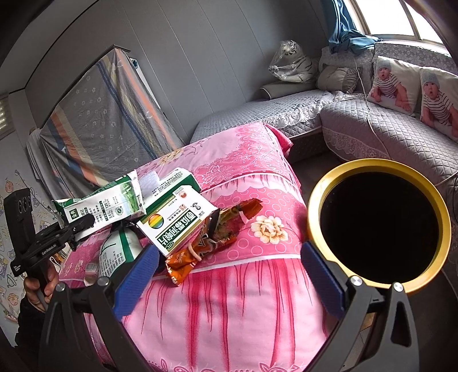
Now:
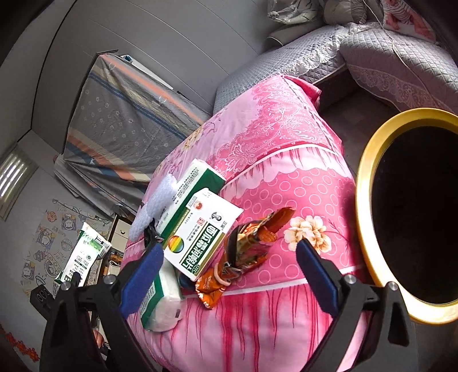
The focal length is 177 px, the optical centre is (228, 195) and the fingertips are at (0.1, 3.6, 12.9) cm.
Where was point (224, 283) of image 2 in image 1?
[197, 257]
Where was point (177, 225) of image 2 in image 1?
[161, 206]
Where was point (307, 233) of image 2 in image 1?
[269, 226]
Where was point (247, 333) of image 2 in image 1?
[215, 303]
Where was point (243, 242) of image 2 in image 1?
[226, 213]
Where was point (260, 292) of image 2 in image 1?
[229, 266]
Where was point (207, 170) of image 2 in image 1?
[189, 175]
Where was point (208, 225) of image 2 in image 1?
[188, 211]
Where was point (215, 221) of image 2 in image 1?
[194, 209]
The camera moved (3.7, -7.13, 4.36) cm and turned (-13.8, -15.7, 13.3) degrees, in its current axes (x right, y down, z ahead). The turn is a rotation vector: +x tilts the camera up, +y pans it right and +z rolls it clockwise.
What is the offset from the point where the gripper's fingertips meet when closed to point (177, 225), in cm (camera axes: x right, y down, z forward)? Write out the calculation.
Same point in image 1: (161, 206)
Lens distortion: small
Corrected for the turn = (161, 206) rotated by (13.8, 15.7, -13.3) degrees = (211, 173)
Shift in y = 173 - 225 = -52 px
Pixels from centre = 173 - 195 = -22 px
Depth = (focal length * move down - pixels from centre * move ahead) / shift = (177 * (-7.13) - (-22) * 4.36) / (-52) = (-1262.01 - (-95.92)) / (-52) = -1166.09 / (-52) = 22.4 cm
Right of the camera: about -6.8 cm
Down from the camera: about 4.0 cm
Offset = (right, down, depth) - fingertips = (-6.8, 4.0, 22.4) - (0.1, 3.6, 12.9) = (-6.9, 0.4, 9.5) cm
Would the fingertips close on that exact spot? no
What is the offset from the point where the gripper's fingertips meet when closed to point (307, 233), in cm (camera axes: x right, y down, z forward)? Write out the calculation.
Same point in image 1: (269, 226)
Lens distortion: small
Corrected for the turn = (269, 226) rotated by (13.8, 15.7, -13.3) degrees = (326, 167)
Shift in y = 167 - 233 = -66 px
Pixels from centre = 167 - 195 = -28 px
Depth = (focal length * move down - pixels from centre * move ahead) / shift = (177 * (-7.13) - (-28) * 4.36) / (-66) = (-1262.01 - (-122.08)) / (-66) = -1139.93 / (-66) = 17.3 cm
Right of the camera: about 8.5 cm
Down from the camera: about 4.1 cm
Offset = (right, down, depth) - fingertips = (8.5, 4.1, 17.3) - (0.1, 3.6, 12.9) = (8.4, 0.5, 4.4) cm
Would the fingertips close on that exact spot? no
